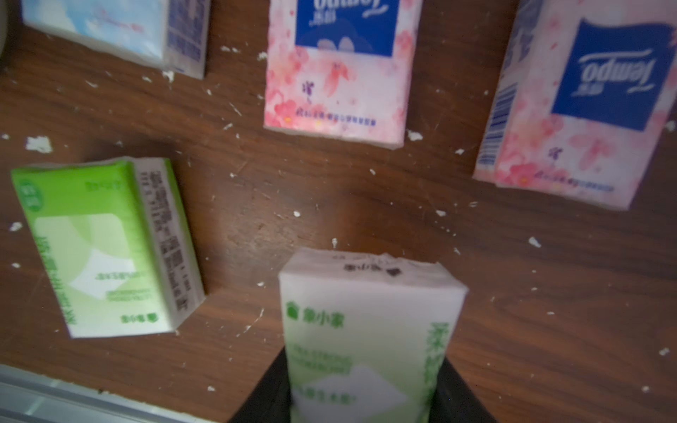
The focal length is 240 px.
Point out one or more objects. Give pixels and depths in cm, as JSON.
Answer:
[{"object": "pink packets", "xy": [337, 70], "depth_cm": 8.7}, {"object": "green-and-white packet", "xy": [366, 329], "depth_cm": 6.8}]

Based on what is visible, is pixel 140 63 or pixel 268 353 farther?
pixel 268 353

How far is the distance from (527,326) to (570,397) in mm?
54

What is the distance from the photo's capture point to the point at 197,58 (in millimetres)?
107

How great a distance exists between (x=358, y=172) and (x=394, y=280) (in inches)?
2.61

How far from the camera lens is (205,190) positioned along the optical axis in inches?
5.00

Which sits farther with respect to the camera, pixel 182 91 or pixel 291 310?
pixel 182 91

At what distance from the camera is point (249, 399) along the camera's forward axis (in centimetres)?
6.4

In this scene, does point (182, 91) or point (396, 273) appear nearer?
point (396, 273)

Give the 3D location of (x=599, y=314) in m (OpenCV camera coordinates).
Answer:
(0.139, 0.053, 0.131)

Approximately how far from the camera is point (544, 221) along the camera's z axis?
0.123 m

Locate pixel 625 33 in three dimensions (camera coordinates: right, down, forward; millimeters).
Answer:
(95, -58, 81)

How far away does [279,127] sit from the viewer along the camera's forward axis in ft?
0.304

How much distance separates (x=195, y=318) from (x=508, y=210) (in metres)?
0.186

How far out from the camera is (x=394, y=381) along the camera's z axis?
7.0 cm

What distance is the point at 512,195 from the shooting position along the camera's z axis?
0.395 ft

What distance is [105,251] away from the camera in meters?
0.104
